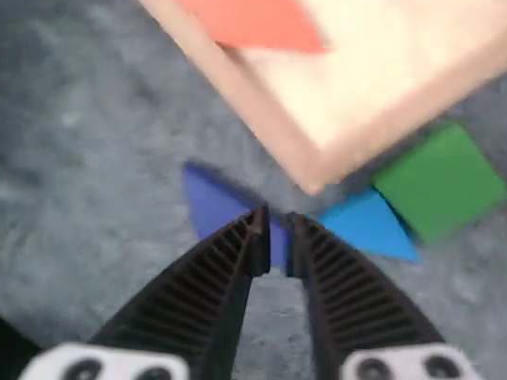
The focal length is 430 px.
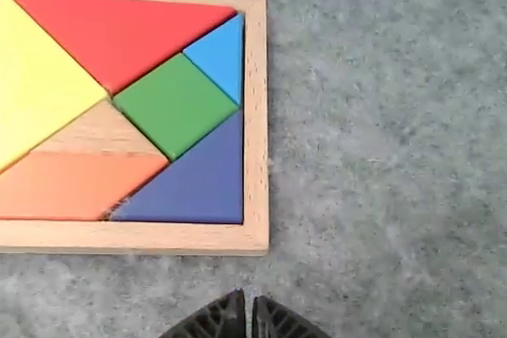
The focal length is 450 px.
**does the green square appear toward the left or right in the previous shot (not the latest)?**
right

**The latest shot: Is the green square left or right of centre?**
left

